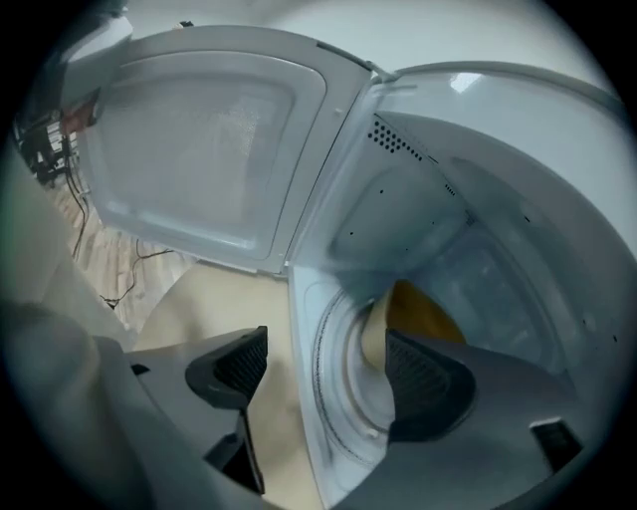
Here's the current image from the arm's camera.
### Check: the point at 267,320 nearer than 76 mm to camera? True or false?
False.

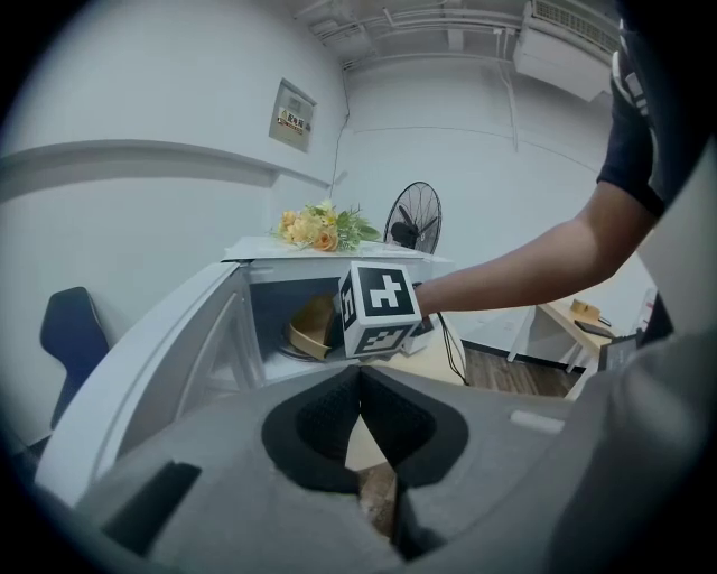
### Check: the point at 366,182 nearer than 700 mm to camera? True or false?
False.

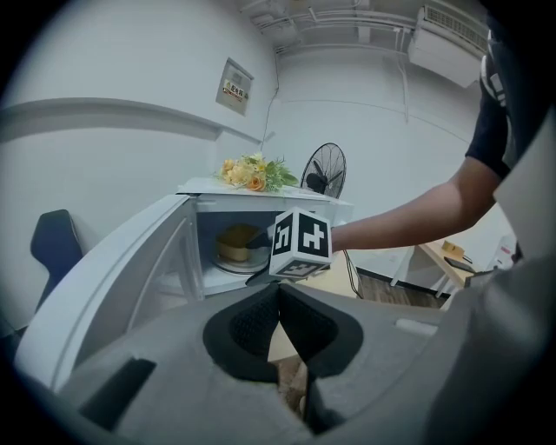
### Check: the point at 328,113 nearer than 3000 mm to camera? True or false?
True.

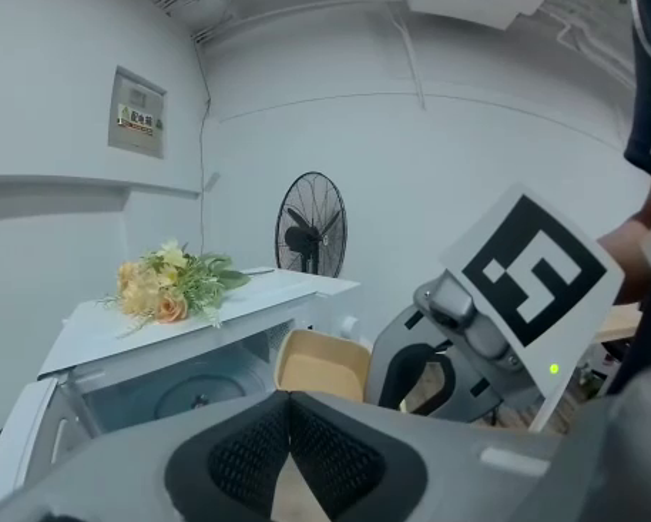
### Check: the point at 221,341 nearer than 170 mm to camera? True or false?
False.

